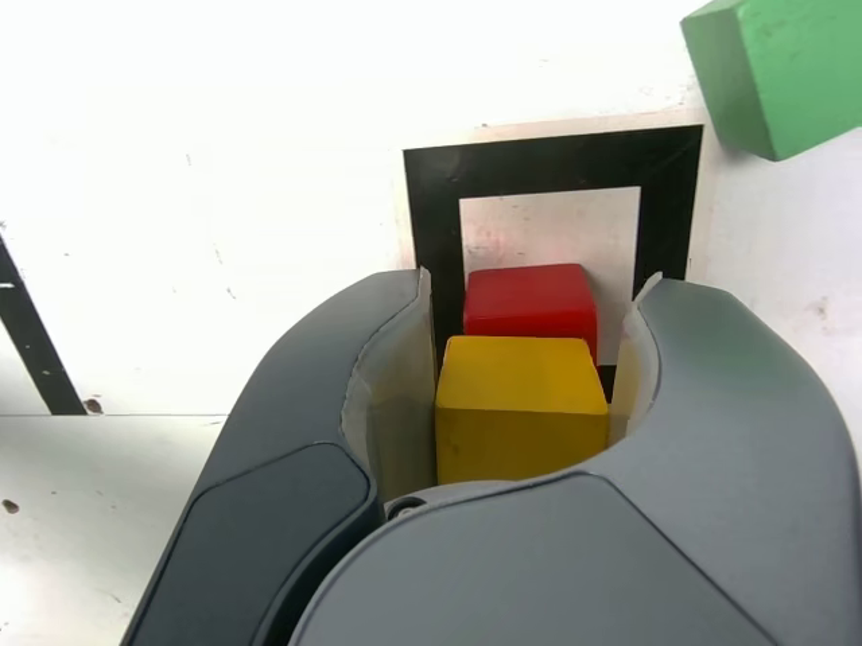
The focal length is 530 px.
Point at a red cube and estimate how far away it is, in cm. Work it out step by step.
Pixel: (519, 302)
Opposite edges: (465, 306), (596, 314)
Size in the image = sqrt((596 - 465)^2 + (314 - 306)^2) = 131 px
Physical size: about 4.0 cm
Distance = focal length * physical size / size in the image = 530 * 4.0 / 131 = 16.2 cm
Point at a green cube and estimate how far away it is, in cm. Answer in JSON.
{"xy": [776, 61], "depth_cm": 12.2}
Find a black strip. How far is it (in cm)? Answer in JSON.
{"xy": [19, 315], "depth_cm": 23.1}
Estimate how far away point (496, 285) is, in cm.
18.2
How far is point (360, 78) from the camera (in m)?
0.172
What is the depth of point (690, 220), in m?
0.180
